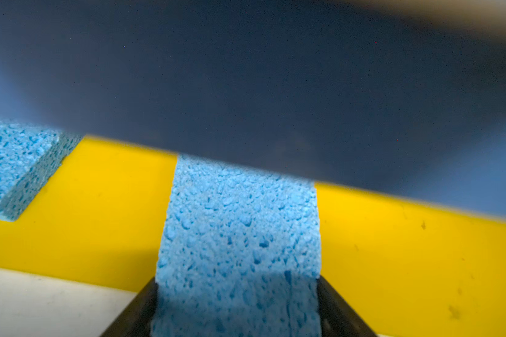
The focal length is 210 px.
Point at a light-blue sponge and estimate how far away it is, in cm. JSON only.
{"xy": [238, 222], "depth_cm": 9.6}
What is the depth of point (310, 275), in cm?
8.7
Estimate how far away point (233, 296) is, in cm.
8.2
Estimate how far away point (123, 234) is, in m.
0.126
